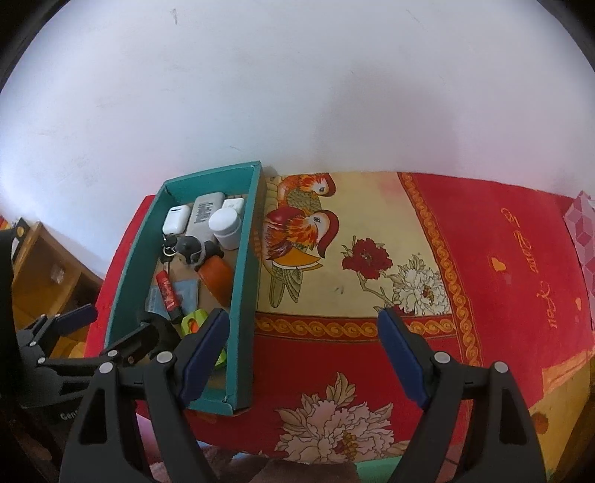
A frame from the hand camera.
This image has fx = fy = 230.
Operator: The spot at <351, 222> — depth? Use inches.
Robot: 12.4 in
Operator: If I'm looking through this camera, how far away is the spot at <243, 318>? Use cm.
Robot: 21.0 cm
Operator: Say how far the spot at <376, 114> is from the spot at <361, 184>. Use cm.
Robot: 11.8 cm
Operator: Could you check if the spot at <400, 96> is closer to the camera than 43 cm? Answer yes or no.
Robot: yes
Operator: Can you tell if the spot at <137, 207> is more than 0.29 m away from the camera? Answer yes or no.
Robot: yes
